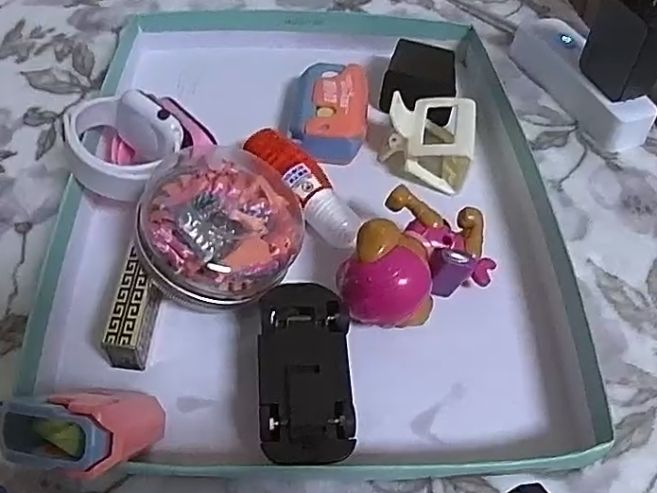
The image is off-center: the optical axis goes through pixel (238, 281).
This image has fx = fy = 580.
Can you work out the 3D position of the cream clip relative to the camera? Please use x right, y down, z forward and give the numbers in cm.
Answer:
(9.1, -8.3, 27.0)
Could you estimate the x, y, z coordinates of the white power strip relative to the camera? I'd like them in cm, and the axes are x right, y down, z forward.
Answer:
(21.1, -15.5, 32.0)
Compute the position of the white watch relative to the camera in cm. Axis convention: x right, y down, z forward.
Answer:
(-6.8, -8.9, 28.7)
Please state where the pink figurine is relative to the camera as three numbers (x, y, z) in cm, using axes x right, y down, z forward.
Answer:
(5.4, -1.7, 21.8)
